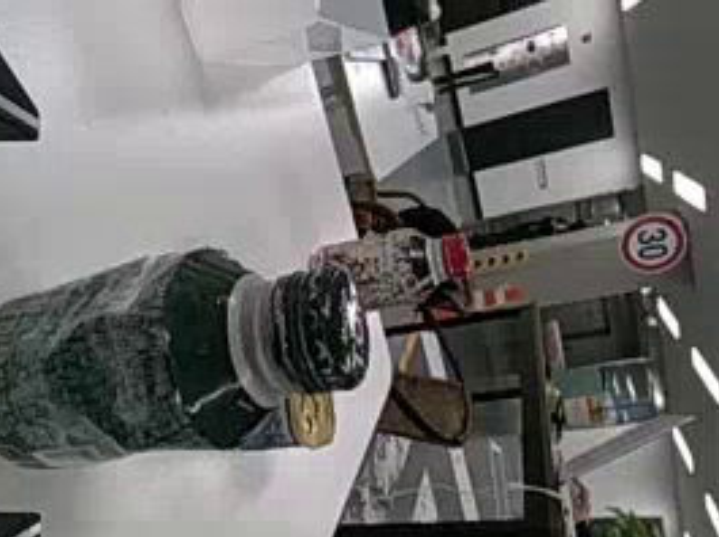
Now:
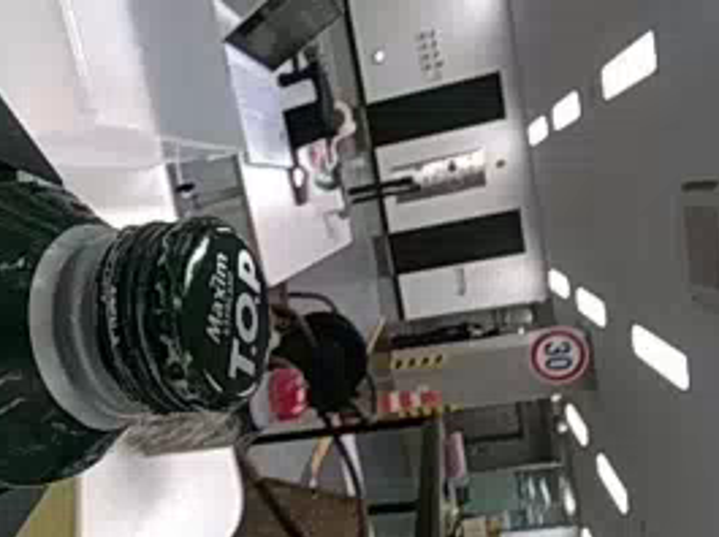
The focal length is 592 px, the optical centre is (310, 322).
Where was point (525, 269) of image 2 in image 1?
[613, 155]
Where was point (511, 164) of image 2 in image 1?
[598, 37]
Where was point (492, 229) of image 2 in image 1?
[576, 113]
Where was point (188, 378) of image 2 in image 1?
moved
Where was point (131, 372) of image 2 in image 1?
moved
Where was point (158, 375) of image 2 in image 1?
moved
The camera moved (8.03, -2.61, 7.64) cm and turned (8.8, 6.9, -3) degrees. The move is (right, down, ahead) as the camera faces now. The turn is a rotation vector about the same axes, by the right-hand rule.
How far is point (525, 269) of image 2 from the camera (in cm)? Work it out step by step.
Same point in image 1: (613, 155)
Lens distortion: small
With the camera's turn undone = (613, 155) rotated by (-8.8, -6.9, 3) degrees = (526, 269)
Parallax in x = 526 − 525 = 1 px, too small to triangulate
Depth ≈ 813.8 cm
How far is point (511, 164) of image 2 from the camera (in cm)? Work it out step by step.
Same point in image 1: (598, 37)
Lens distortion: small
With the camera's turn undone = (598, 37) rotated by (-8.8, -6.9, 3) degrees = (512, 164)
Parallax in x = 512 − 511 = 1 px, too small to triangulate
Depth ≈ 774.7 cm
